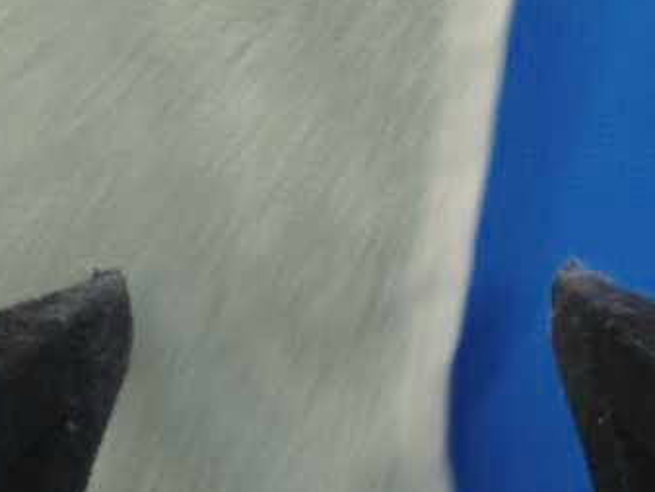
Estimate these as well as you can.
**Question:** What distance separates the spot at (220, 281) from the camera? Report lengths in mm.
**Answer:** 178 mm

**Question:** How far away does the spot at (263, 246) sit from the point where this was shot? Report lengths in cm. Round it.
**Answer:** 18 cm

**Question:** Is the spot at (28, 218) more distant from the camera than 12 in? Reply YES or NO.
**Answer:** NO

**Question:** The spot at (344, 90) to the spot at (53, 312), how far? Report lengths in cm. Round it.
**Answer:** 6 cm

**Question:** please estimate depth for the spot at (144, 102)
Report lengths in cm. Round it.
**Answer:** 17 cm

